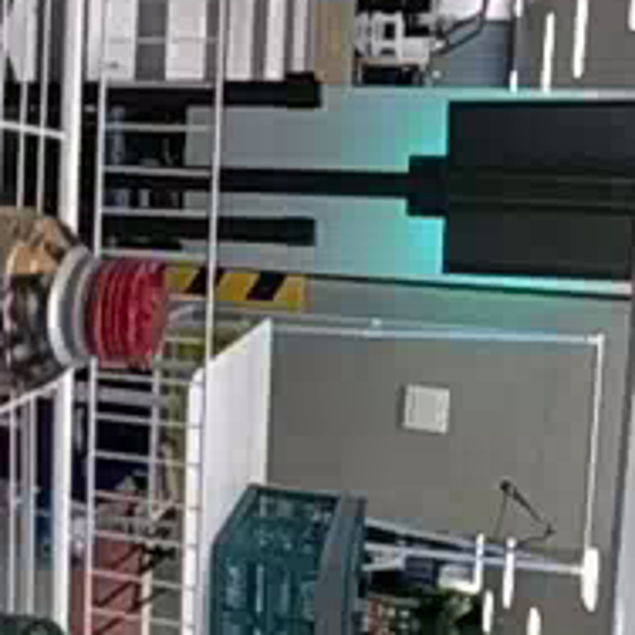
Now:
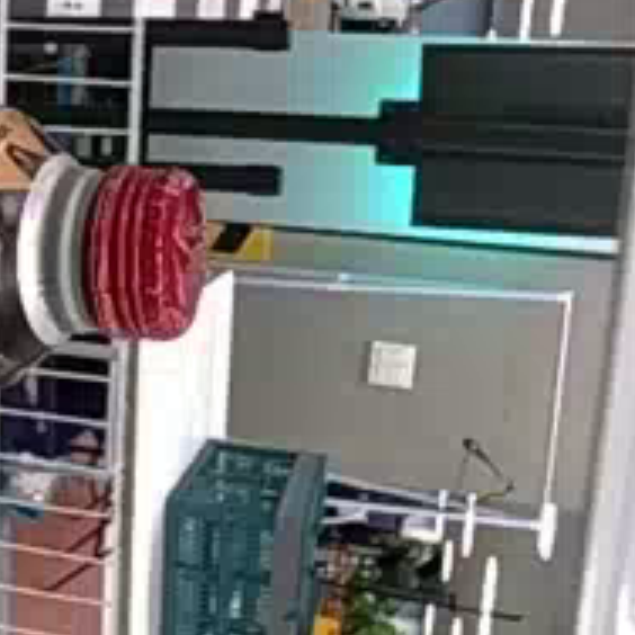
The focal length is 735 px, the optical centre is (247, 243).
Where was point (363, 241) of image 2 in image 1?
[395, 288]
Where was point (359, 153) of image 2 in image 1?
[388, 205]
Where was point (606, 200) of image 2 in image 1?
[624, 244]
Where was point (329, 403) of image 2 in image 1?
[365, 448]
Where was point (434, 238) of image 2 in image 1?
[463, 284]
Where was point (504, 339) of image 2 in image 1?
[538, 382]
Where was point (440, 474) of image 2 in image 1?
[479, 517]
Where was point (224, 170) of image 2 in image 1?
[264, 223]
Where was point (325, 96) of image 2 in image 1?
[355, 151]
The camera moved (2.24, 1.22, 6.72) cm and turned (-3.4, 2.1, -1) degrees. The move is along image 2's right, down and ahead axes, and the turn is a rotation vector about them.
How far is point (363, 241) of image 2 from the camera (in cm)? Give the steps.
In image 1: (395, 288)
Lens distortion: small
With the camera's turn undone = (395, 288) rotated by (3.4, -2.1, 1) degrees = (366, 246)
Disparity in y = 246 − 241 = 5 px, too small to triangulate
Estimated depth ≈ 206.0 cm
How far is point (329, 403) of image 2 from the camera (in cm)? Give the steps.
In image 1: (365, 448)
Lens distortion: small
With the camera's turn undone = (365, 448) rotated by (3.4, -2.1, 1) degrees = (333, 403)
Disparity in x = 333 − 329 = 4 px, too small to triangulate
Estimated depth ≈ 210.4 cm
